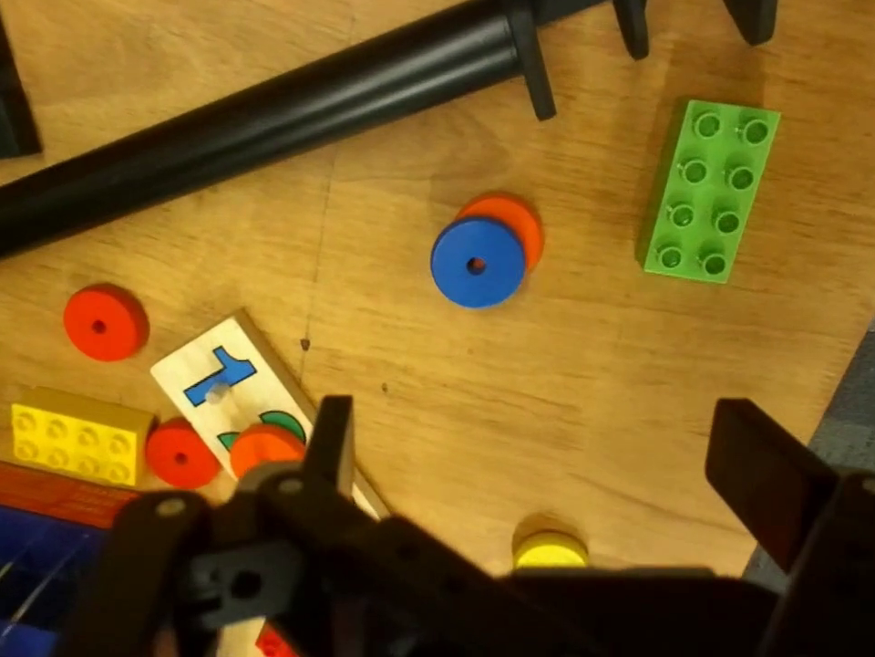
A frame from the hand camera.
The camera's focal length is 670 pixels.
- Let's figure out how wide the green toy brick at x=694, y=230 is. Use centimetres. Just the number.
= 3.4
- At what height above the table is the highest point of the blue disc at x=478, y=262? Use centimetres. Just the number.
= 2.0
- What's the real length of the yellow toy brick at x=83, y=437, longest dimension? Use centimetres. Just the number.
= 6.6
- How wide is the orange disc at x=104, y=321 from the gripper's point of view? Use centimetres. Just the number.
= 3.7
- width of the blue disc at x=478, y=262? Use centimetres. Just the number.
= 3.7
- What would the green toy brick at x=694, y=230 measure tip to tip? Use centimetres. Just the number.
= 6.0
